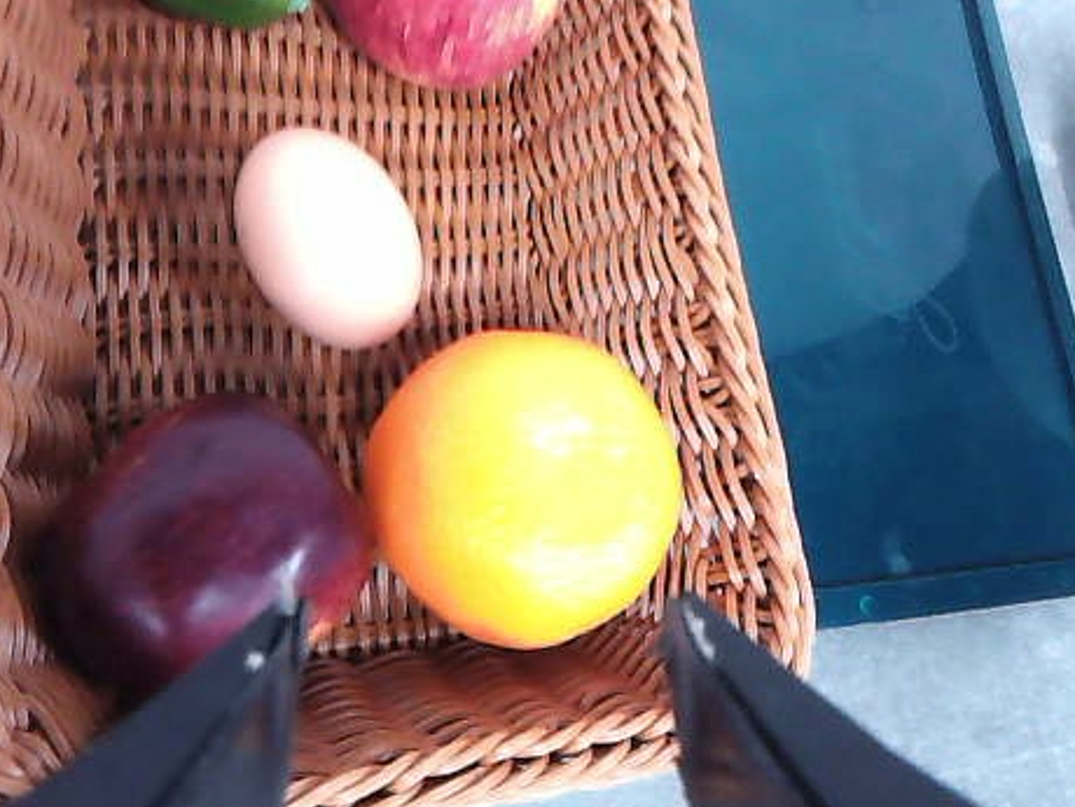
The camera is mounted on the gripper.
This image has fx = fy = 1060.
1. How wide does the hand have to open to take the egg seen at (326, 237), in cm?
4.3 cm.
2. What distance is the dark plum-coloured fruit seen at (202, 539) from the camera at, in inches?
8.3 in.
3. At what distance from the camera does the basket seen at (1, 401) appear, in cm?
22.3 cm.
